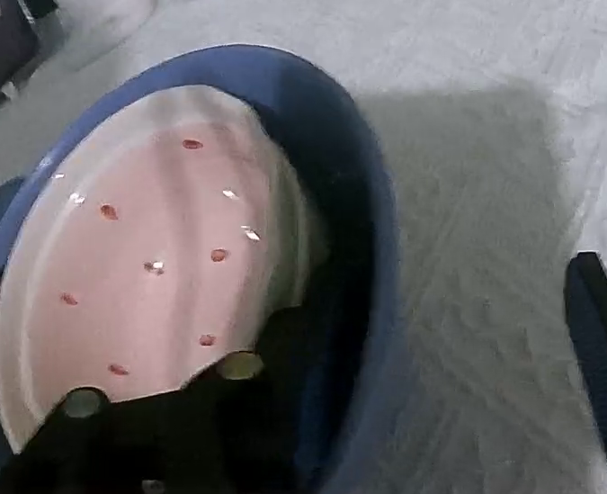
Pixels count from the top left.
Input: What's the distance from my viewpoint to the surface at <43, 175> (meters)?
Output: 0.190 m
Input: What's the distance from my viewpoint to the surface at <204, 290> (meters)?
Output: 0.186 m
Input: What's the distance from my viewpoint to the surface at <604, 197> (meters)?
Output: 0.160 m
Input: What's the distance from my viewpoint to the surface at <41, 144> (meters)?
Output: 0.391 m
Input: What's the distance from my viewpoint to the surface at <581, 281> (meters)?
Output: 0.100 m
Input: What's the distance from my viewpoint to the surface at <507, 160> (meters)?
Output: 0.188 m
